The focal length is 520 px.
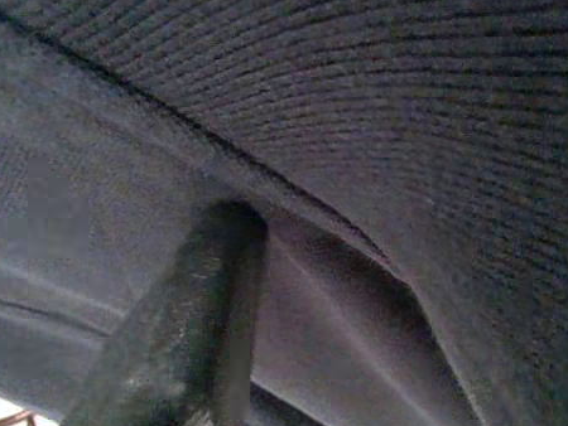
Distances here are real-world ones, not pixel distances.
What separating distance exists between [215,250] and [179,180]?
0.02 metres

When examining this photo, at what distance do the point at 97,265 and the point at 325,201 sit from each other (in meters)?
0.07

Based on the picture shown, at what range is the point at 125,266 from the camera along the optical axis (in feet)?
0.39

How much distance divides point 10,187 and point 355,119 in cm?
7.7

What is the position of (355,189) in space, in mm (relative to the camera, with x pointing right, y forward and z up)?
(10, 68, 3)

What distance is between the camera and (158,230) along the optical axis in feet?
0.35

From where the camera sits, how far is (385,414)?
13.8 cm

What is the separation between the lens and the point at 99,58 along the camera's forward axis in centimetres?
6.4

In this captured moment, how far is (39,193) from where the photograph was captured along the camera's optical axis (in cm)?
10.6

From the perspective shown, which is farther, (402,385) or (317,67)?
(402,385)

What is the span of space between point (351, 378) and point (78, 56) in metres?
0.10

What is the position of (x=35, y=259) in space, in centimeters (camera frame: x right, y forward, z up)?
(-5.7, 12.4, -1.0)

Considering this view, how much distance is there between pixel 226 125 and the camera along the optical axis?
6.7 centimetres

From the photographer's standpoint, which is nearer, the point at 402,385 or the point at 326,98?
the point at 326,98

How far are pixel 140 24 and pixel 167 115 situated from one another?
0.01 m

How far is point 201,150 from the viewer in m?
0.07

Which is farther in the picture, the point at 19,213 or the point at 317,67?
the point at 19,213

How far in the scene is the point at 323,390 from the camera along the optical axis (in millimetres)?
136

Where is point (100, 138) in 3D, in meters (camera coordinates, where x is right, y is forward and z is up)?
(-0.029, 0.085, 0.012)

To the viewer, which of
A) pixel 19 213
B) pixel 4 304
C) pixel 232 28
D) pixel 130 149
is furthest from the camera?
pixel 4 304

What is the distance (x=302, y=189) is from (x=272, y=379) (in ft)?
0.26

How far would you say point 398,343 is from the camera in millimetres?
108

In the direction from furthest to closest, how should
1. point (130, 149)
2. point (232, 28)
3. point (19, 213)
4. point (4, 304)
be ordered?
point (4, 304) → point (19, 213) → point (130, 149) → point (232, 28)
